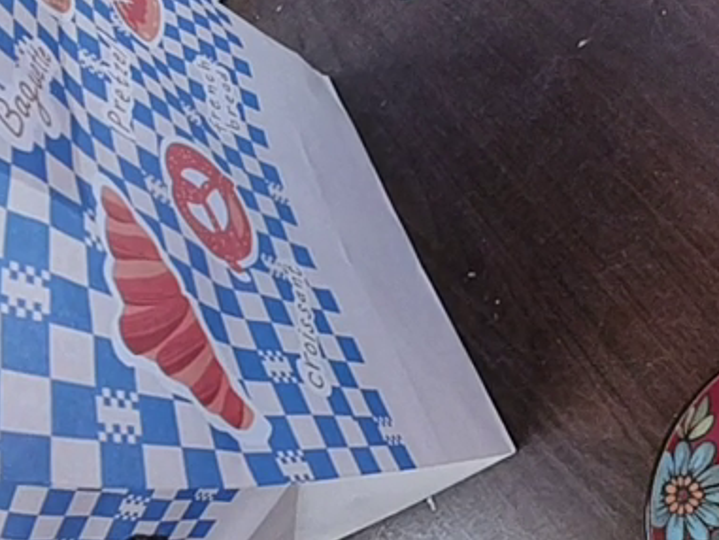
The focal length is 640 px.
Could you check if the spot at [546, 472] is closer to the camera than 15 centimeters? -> no
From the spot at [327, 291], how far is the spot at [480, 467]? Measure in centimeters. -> 11.9 centimeters
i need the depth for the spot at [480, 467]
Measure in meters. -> 0.297 meters
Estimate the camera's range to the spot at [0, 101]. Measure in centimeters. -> 14.1 centimeters
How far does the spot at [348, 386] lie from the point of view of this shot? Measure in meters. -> 0.224 meters
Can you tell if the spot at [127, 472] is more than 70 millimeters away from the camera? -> yes
